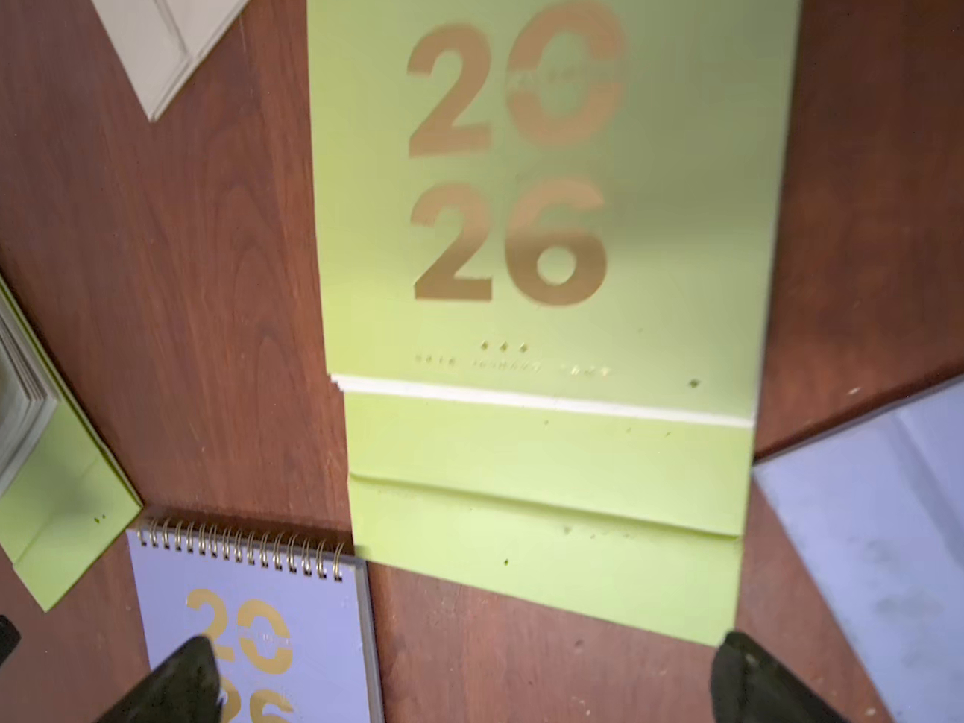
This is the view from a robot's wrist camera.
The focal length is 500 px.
**Tell me the sideways offset of the lime green calendar at (551, 91) relative to the end effector. A rough figure will do.**
24mm right, more or less.

**Which side of the fingers is the lavender calendar at (273, 594) on, and how far over? A rough figure will do.**
96mm left or so.

**Estimate how far from the lens the lime green calendar at (551, 91) is. A rough figure will do.**
163mm or so.

**If the gripper moves 170mm in the direction it points, is it still short of the lavender calendar at (273, 594), or not?**
No

**Need the vertical delta between the gripper's pointing axis and the lime green calendar at (551, 91) in end-effector coordinates. A rough figure will do.**
A correction of 94mm up.

